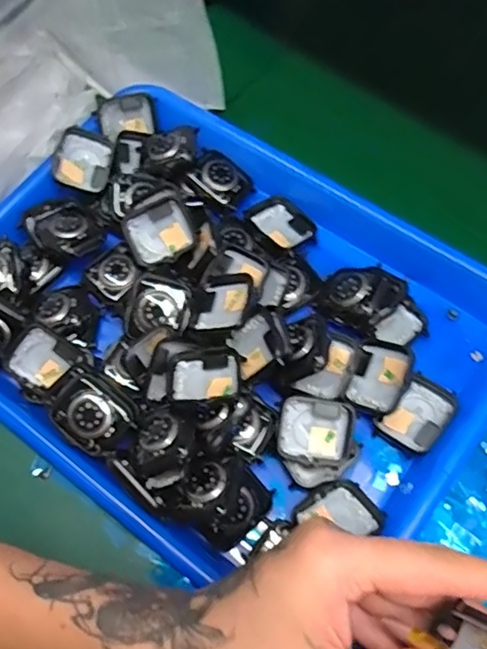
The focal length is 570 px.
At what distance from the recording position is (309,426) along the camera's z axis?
0.334 meters

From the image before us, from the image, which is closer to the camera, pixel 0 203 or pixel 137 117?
pixel 0 203

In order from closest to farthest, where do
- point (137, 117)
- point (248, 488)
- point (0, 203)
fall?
point (248, 488)
point (0, 203)
point (137, 117)

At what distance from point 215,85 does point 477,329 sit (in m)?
0.245

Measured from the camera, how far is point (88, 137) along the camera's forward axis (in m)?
0.409

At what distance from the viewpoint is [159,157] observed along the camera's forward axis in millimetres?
404

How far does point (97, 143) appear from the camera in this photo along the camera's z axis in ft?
1.356

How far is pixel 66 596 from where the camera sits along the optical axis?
246 millimetres

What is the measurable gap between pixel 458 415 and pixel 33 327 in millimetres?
256

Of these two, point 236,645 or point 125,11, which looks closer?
point 236,645

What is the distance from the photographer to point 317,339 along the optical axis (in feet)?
1.107

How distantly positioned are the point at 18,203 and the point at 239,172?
6.02 inches

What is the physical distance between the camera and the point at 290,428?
332mm

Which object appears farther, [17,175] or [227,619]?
[17,175]

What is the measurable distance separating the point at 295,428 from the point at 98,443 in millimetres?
113

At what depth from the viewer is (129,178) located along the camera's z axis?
39.0 centimetres

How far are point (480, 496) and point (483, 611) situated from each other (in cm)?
12.2

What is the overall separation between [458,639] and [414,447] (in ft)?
0.395

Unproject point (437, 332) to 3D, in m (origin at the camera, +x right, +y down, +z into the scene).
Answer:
(0.120, 0.006, 0.366)

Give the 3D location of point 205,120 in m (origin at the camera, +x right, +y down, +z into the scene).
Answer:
(-0.028, -0.147, 0.422)

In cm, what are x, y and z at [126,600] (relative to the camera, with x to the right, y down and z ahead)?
(-5.1, 12.2, 24.4)

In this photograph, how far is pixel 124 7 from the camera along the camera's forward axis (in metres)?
0.406

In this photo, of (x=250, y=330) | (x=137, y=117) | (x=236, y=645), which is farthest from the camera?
(x=137, y=117)
